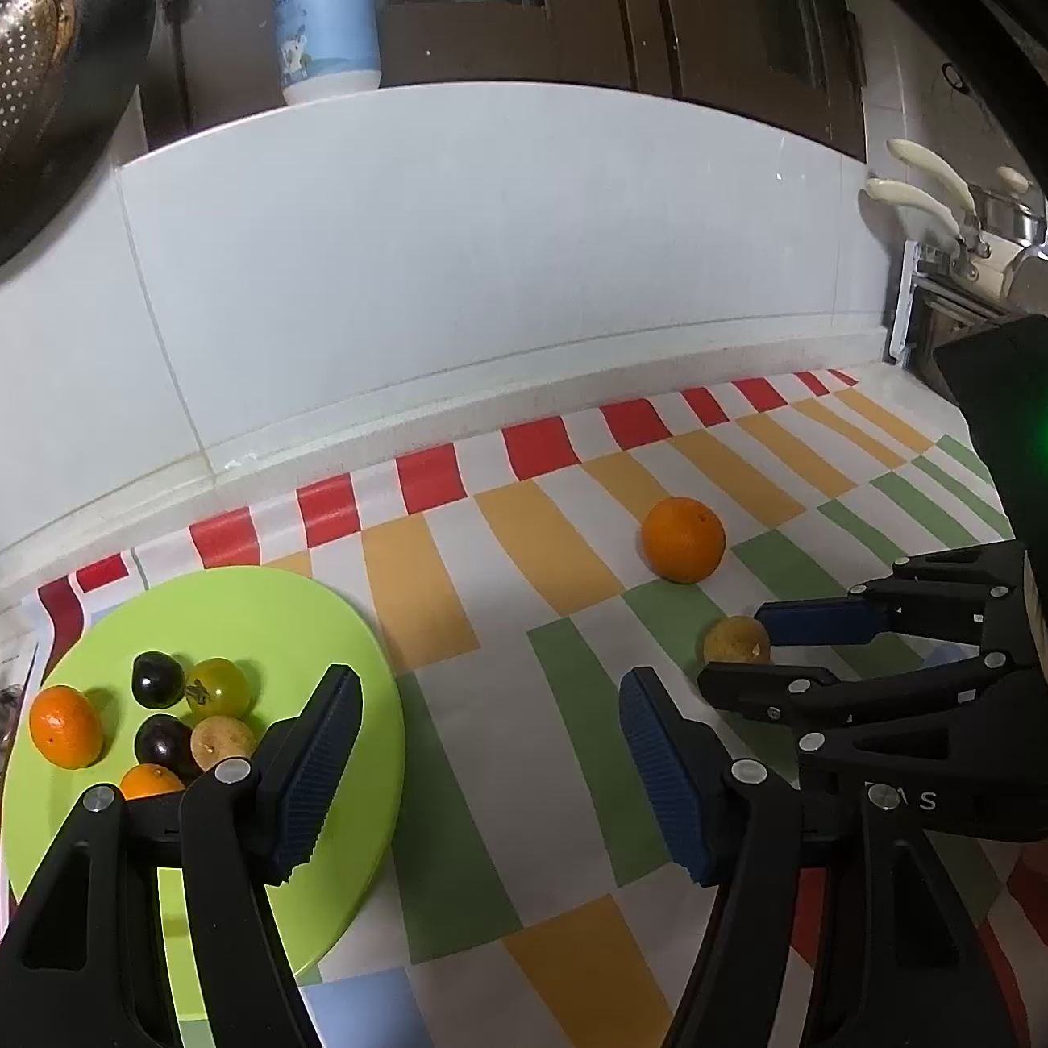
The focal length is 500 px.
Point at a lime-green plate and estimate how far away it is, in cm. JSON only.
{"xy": [283, 627], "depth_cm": 21.2}
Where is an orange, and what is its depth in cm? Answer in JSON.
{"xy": [681, 533], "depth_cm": 20.7}
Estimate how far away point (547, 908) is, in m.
0.12
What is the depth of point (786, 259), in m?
0.33
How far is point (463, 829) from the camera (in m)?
0.15
